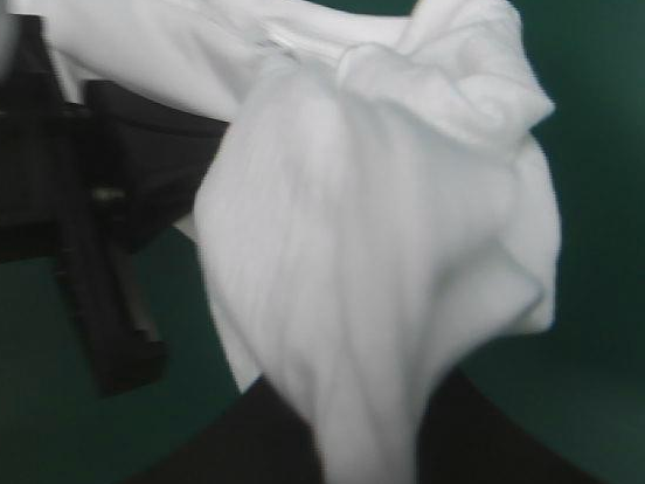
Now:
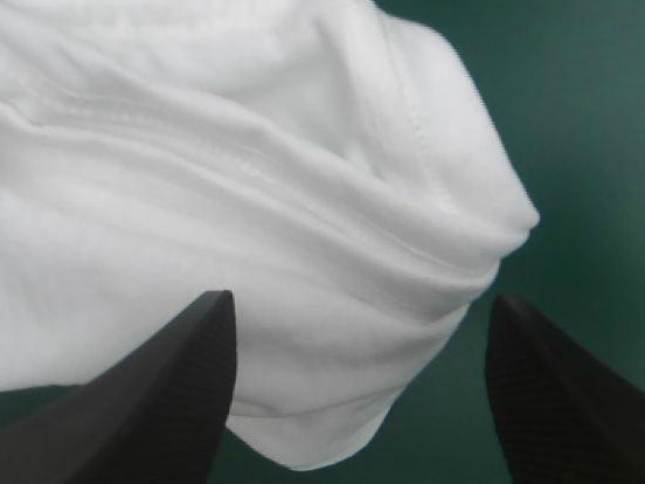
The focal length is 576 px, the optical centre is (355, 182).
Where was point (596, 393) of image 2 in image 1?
on the gripper
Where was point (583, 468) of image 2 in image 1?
on the gripper
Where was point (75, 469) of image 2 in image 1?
on the gripper
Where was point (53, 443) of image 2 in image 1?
on the gripper
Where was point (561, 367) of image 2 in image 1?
on the gripper
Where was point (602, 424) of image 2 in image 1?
on the gripper
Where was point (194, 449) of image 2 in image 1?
on the gripper
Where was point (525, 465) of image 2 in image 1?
on the gripper
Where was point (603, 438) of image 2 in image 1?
on the gripper
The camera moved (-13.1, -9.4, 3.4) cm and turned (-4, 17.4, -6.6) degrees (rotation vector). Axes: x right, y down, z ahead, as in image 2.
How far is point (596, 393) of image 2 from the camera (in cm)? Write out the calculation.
Same point in image 1: it moves with the camera, so can't triangulate
Estimated depth ≈ 8.2 cm
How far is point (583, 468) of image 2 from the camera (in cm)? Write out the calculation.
Same point in image 1: it moves with the camera, so can't triangulate
Estimated depth ≈ 7.6 cm
